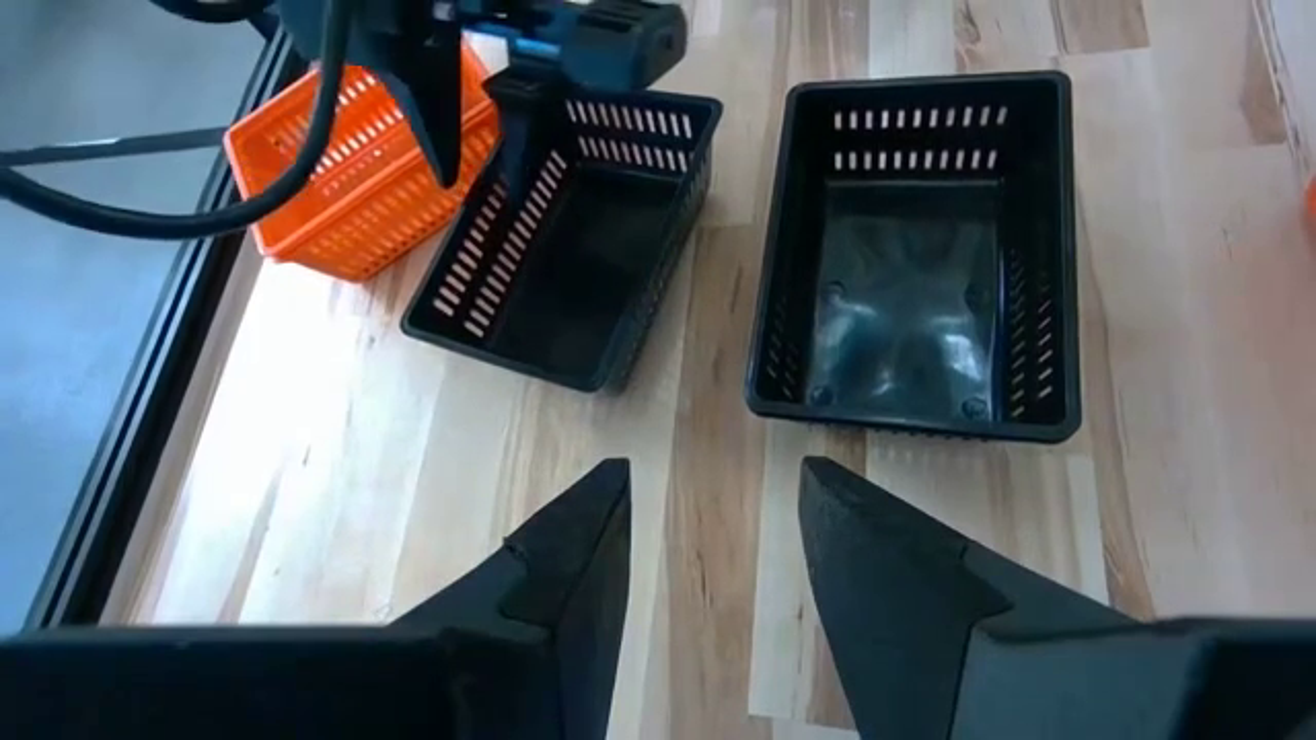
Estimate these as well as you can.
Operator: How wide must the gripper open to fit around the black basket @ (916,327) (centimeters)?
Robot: 11.1 centimeters.
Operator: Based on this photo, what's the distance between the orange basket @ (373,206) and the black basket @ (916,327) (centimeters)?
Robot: 29.3 centimeters.
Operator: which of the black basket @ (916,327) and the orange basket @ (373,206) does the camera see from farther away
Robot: The orange basket.
